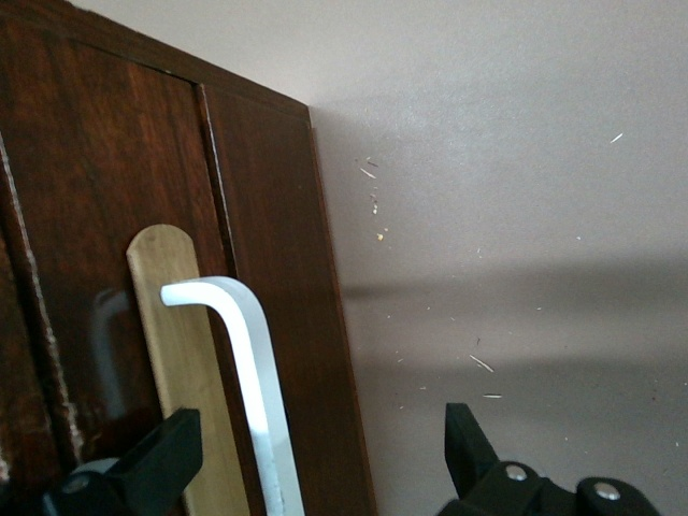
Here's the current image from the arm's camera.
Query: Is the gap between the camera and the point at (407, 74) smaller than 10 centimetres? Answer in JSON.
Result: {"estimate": false}
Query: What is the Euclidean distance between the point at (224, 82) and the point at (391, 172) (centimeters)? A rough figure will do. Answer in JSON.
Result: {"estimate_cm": 12}
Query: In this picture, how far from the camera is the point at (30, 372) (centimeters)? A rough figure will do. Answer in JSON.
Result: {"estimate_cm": 10}
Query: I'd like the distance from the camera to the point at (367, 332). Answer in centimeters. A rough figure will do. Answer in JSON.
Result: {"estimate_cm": 29}
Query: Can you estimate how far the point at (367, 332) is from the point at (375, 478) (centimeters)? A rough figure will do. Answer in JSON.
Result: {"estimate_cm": 11}
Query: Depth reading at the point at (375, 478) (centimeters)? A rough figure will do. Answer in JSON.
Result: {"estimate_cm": 31}
